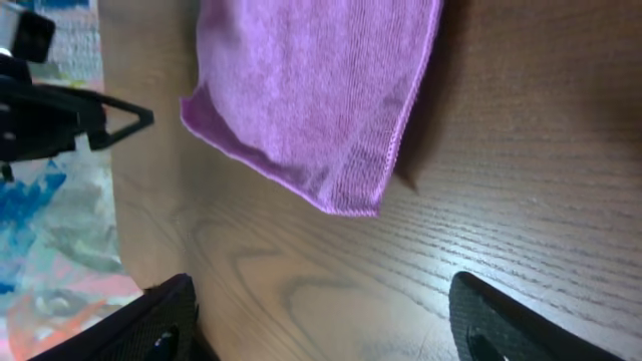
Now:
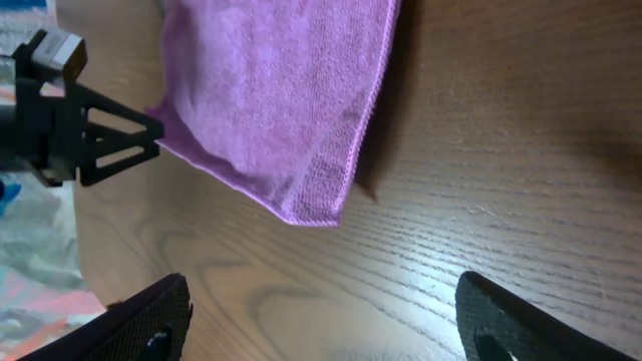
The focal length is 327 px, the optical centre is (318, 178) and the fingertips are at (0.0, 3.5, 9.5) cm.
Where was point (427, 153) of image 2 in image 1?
[474, 143]
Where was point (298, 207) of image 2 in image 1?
[337, 196]
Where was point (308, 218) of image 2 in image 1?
[346, 207]
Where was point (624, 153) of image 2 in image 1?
out of view
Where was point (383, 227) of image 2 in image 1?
[423, 218]
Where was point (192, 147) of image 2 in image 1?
[226, 138]
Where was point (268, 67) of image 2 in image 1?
[304, 56]
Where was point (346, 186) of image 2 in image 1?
[387, 175]
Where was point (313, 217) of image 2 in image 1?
[351, 206]
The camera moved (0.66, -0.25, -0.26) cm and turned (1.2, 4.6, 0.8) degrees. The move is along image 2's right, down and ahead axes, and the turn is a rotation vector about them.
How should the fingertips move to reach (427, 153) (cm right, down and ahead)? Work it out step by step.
Match in image 1: (474, 143)
Lens distortion: small
Corrected for the turn = (474, 143) rotated by (-1.2, -4.6, -0.8) degrees = (442, 149)
Shift in x = 442 − 427 = 15 px
Pixels from centre = 442 − 318 = 124 px
Depth = (focal length × move right − pixels from centre × move ahead) / shift = (327 × 0.66 − 124 × (-0.26)) / 15 = (215.82 − (-32.24)) / 15 = 248.06 / 15 = 16.5 cm
Right of the camera = (x − centre x) × depth / focal length = (427 − 318) × 16.5 / 327 = 5.5 cm
Down from the camera = (y − centre y) × depth / focal length = (153 − 178) × 16.5 / 327 = -1.3 cm
Offset = (right, down, depth) − fingertips = (5.5, -1.3, 16.5) − (0.0, 3.5, 9.5) = (5.5, -4.8, 7.0) cm
If I closed now, would that point be between the fingertips? no
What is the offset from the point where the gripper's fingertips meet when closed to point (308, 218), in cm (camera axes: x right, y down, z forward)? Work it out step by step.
Match in image 1: (346, 207)
Lens distortion: small
Corrected for the turn = (346, 207) rotated by (-1.2, -4.6, -0.8) degrees = (320, 214)
Shift in x = 320 − 308 = 12 px
Pixels from centre = 320 − 318 = 2 px
Depth = (focal length × move right − pixels from centre × move ahead) / shift = (327 × 0.66 − 2 × (-0.26)) / 12 = (215.82 − (-0.52)) / 12 = 216.34 / 12 = 18.0 cm
Right of the camera = (x − centre x) × depth / focal length = (308 − 318) × 18.0 / 327 = -0.6 cm
Down from the camera = (y − centre y) × depth / focal length = (218 − 178) × 18.0 / 327 = 2.2 cm
Offset = (right, down, depth) − fingertips = (-0.6, 2.2, 18.0) − (0.0, 3.5, 9.5) = (-0.6, -1.3, 8.5) cm
If I closed now, would that point be between the fingertips? no
